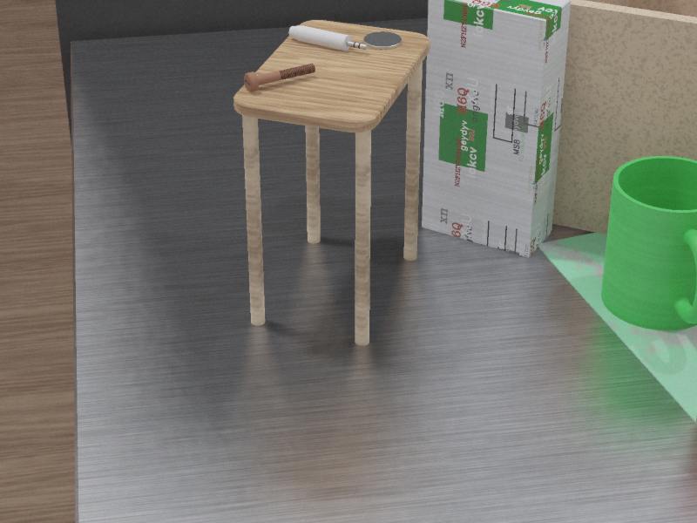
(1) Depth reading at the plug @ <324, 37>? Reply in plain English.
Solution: Looks like 95.0 cm.
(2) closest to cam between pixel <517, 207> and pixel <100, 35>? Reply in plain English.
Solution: Pixel <517, 207> is closer.
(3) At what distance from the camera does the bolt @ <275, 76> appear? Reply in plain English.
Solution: Roughly 90.2 cm from the viewpoint.
